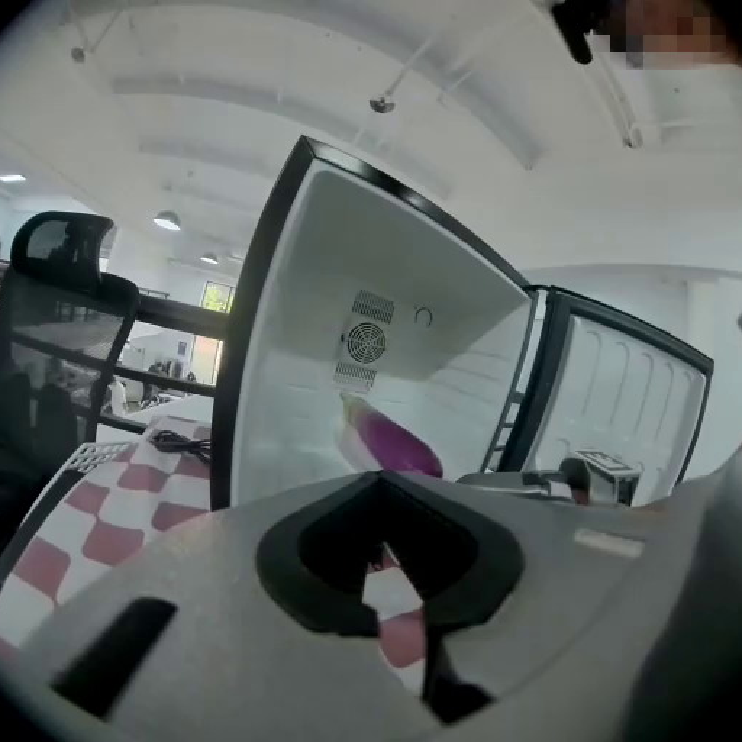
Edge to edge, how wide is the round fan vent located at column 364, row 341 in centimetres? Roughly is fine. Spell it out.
eight centimetres
